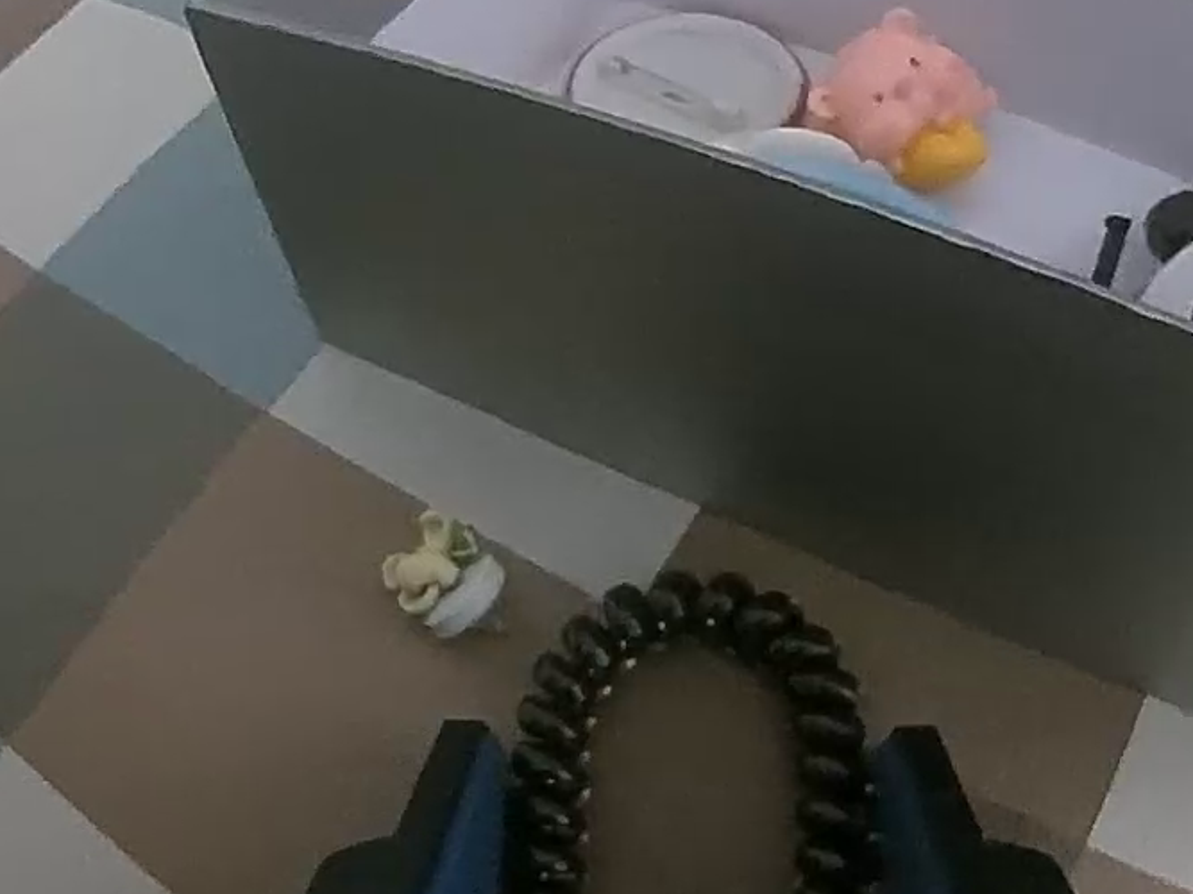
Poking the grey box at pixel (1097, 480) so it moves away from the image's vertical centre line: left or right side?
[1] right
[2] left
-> 2
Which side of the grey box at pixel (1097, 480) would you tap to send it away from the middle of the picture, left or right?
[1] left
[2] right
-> 1
